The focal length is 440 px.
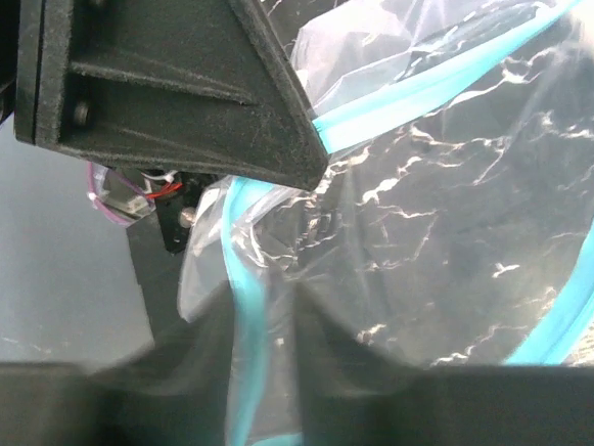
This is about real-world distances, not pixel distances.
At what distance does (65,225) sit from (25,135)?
0.422m

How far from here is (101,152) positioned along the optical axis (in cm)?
11.6

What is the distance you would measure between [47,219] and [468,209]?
0.448 m

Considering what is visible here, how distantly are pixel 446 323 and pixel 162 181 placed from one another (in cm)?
28.3

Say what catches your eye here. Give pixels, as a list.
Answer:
- zipper strip [249, 301]

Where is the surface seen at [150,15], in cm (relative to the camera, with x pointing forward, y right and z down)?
(10.6, -3.6, -5.0)

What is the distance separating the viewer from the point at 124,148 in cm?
11.9

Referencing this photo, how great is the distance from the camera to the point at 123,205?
0.452 meters

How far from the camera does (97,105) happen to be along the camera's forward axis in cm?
11.7

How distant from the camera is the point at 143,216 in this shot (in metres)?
0.436

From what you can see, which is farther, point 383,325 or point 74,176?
point 74,176

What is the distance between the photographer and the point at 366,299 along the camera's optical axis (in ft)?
1.066

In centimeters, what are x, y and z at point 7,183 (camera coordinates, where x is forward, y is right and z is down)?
(55.0, -37.6, -5.1)

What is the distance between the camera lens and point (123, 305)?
0.415 metres

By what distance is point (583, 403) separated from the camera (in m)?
0.033

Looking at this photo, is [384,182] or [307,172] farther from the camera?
[384,182]

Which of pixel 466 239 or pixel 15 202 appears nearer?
pixel 466 239

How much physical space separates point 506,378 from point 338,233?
0.315 m
